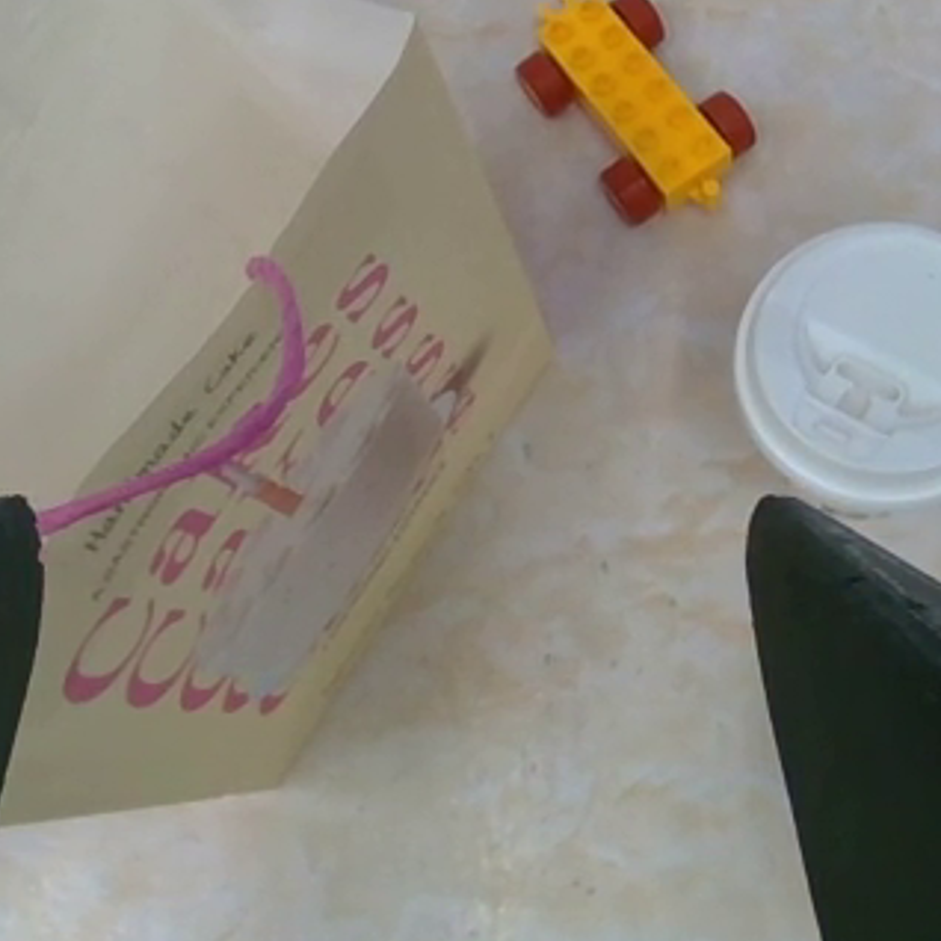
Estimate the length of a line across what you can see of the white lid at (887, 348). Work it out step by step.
Physical size ≈ 8.7 cm
Endpoints: (887, 226), (887, 510)
Size in pixels = 510 − 226 = 284 px
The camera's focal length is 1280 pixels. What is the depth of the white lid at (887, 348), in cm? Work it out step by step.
Distance = focal length × physical size / size in pixels = 1280 × 8.7 / 284 = 39.2 cm
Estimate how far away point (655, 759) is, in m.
0.476
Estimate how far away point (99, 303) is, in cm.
28.0
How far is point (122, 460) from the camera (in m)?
0.273
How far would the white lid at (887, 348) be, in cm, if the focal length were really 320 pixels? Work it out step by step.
Distance = focal length × physical size / size in pixels = 320 × 8.7 / 284 = 9.8 cm
